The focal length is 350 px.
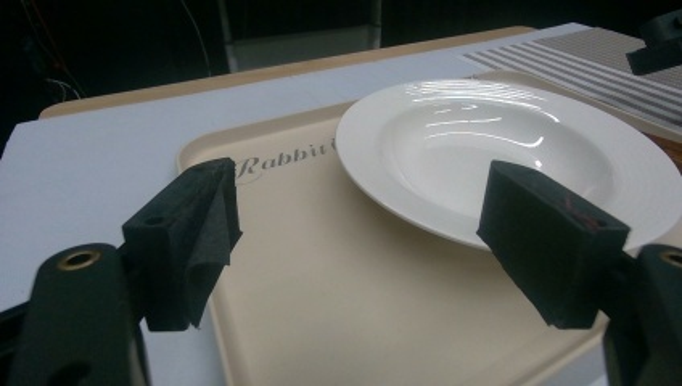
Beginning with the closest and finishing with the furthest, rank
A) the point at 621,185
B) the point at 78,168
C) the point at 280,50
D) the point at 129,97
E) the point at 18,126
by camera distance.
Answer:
the point at 621,185
the point at 78,168
the point at 18,126
the point at 129,97
the point at 280,50

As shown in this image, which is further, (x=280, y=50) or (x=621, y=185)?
(x=280, y=50)

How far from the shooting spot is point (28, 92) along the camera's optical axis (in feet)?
3.88

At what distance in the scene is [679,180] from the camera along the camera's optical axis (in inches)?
8.47

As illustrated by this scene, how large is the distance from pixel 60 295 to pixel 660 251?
111 mm

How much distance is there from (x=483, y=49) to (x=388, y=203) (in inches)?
16.70

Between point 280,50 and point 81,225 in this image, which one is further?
point 280,50

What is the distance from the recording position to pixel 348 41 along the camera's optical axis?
1.76m

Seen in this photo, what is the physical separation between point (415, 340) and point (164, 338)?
4.81 inches

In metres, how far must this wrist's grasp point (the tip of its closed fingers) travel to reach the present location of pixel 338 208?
0.13

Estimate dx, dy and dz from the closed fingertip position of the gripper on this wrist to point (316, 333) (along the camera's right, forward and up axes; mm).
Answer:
(-17, 61, -73)

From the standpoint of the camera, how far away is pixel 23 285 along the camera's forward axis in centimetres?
19.5

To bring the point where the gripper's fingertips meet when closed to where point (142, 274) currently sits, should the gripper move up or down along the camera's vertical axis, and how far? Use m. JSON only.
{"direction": "down", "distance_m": 0.021}

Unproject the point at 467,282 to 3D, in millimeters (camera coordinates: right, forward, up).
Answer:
(69, 191, -49)

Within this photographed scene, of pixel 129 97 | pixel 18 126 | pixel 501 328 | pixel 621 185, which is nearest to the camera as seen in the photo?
pixel 501 328

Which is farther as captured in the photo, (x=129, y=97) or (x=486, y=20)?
(x=486, y=20)

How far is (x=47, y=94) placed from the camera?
1.28 m

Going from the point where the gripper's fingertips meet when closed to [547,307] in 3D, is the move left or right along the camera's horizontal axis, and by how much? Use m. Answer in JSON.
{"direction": "right", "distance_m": 0.046}

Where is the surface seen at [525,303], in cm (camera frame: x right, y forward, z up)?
(9.5, 18.0, -5.7)

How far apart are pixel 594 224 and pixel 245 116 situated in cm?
32.5

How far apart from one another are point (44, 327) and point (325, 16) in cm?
183.3

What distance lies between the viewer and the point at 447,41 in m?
0.56

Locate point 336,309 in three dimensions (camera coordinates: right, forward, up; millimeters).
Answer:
(-2, 178, -59)

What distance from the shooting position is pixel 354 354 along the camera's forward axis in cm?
16.1

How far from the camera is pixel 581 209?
7.9cm

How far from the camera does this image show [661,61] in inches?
12.32

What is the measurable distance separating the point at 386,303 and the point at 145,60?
1.69m
